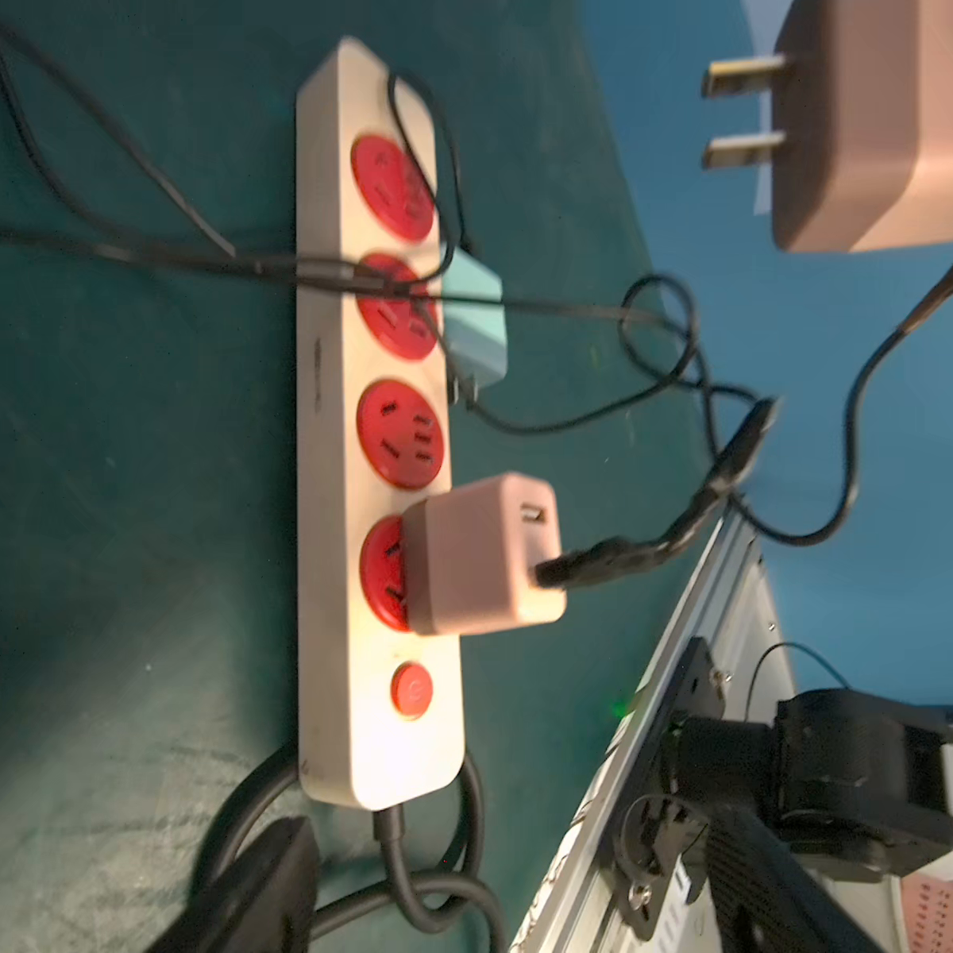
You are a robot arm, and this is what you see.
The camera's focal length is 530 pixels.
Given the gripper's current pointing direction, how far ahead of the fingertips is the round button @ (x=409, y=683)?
about 65 mm
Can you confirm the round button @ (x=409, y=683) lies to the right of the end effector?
no
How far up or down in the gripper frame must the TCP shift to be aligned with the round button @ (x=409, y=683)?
down 34 mm
